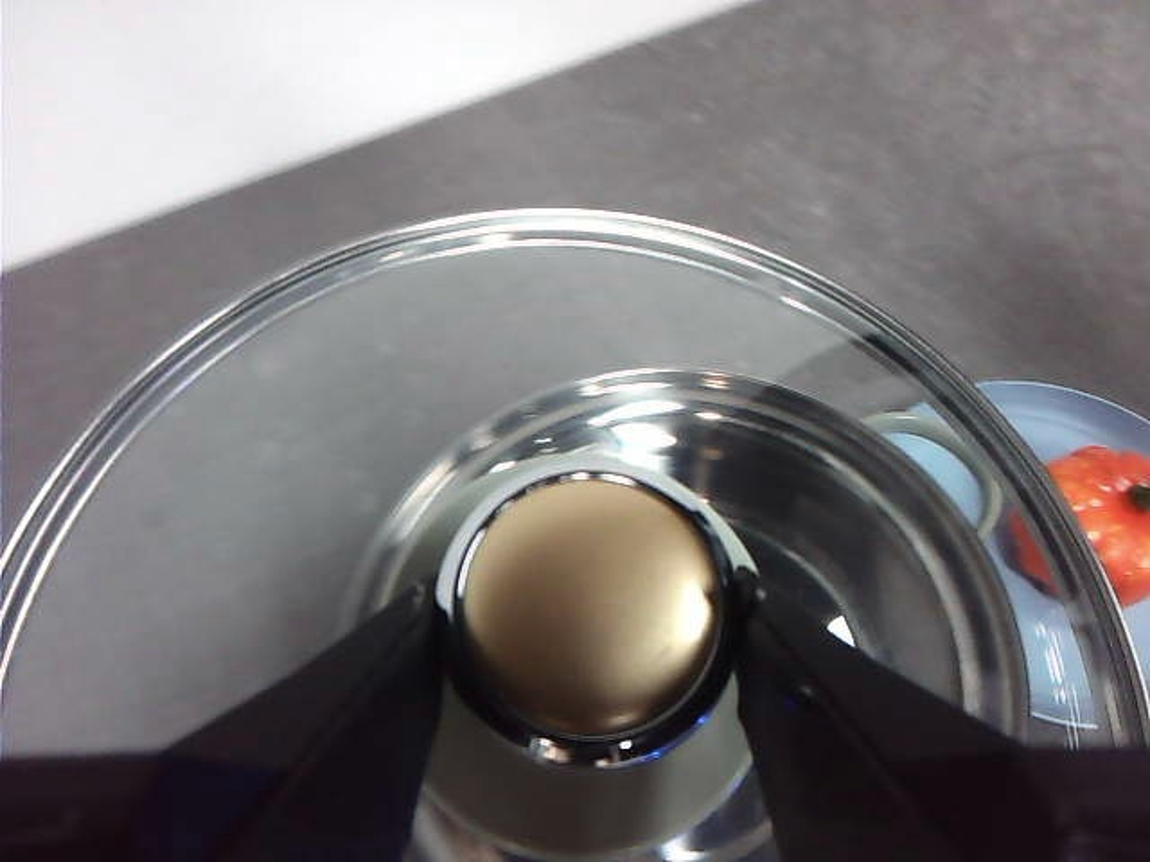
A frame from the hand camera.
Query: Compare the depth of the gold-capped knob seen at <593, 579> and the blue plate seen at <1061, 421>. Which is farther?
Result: the blue plate
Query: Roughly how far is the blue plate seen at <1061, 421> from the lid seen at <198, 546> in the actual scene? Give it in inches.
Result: 20 inches
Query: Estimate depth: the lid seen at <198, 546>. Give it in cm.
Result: 48 centimeters
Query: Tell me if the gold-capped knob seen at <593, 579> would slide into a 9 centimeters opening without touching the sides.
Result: yes
